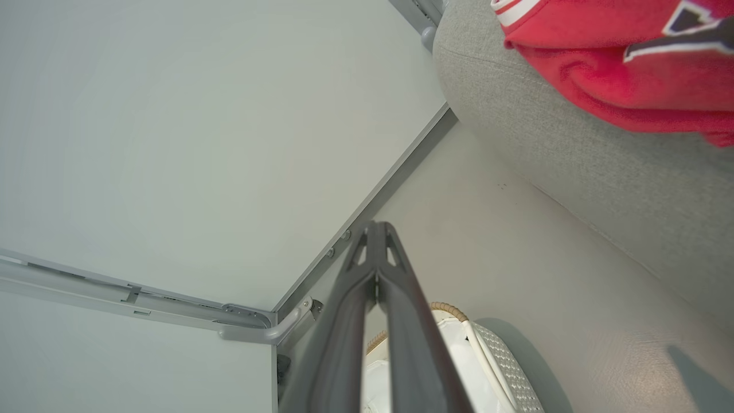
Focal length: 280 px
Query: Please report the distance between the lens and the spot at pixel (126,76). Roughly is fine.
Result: about 51 centimetres
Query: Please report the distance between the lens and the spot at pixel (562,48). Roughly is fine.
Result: about 15 centimetres
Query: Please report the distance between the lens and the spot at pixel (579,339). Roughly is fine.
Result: about 38 centimetres
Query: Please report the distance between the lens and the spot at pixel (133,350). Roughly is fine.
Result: about 63 centimetres
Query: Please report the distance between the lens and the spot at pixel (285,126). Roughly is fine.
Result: about 64 centimetres
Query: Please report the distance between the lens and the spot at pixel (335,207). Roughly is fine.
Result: about 80 centimetres
